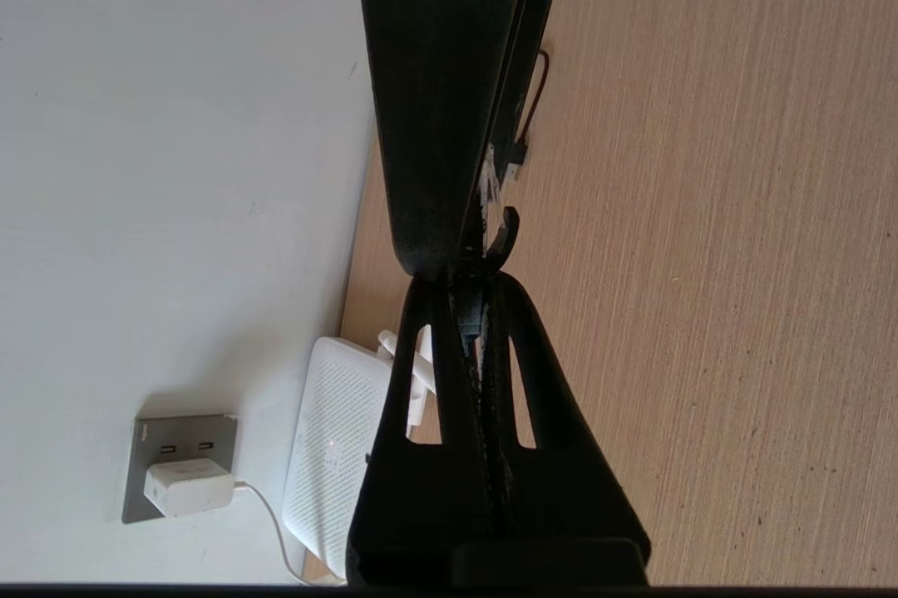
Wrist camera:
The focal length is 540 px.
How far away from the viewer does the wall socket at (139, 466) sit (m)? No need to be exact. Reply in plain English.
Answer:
The camera sees the wall socket at (139, 466) at a depth of 0.43 metres.
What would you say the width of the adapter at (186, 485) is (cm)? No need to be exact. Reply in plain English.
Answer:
The adapter at (186, 485) is roughly 4 centimetres across.
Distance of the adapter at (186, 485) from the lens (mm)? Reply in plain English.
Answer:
From where the picture was taken, the adapter at (186, 485) is about 428 millimetres away.
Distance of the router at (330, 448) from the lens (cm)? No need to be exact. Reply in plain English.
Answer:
In camera coordinates, the router at (330, 448) has a depth of 49 centimetres.
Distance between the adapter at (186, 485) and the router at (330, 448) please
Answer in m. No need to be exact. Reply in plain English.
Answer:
A straight line from the adapter at (186, 485) to the router at (330, 448) would be 0.12 metres long.
